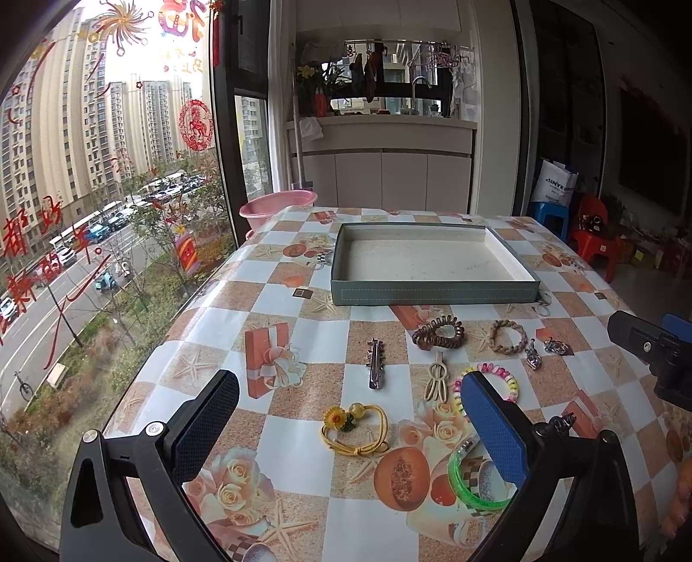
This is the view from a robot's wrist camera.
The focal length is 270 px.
Question: Where along the depth axis is the spot at (293, 387), counting from the camera? Give it in inches. Leave out the unit.
Answer: 9.3

Question: I'd like to know the distance between the spot at (132, 359) and the spot at (168, 471). Give it in inches. Leave out the unit.
Answer: 38.2

Question: depth of the spot at (338, 155)
Give it in inches. Leave out the unit.
Answer: 58.8

Question: Estimate how far the spot at (293, 387) lies from the spot at (503, 300) in the physical scene. Give it in inches. Leave out the unit.
Answer: 11.2

Question: How much distance separates the camera from the spot at (503, 300)? Give it in inches. Leave out the unit.
Answer: 12.6

Question: Which of the spot at (132, 359) or the spot at (149, 420) is the shorter distance from the camera?
Answer: spot at (149, 420)

Question: Quick one: depth of the spot at (168, 471)? Give it in inches. Leave out the unit.
Answer: 1.8

Question: Let me know the depth of the spot at (229, 154). Give it in inches. Leave out the unit.
Answer: 43.0

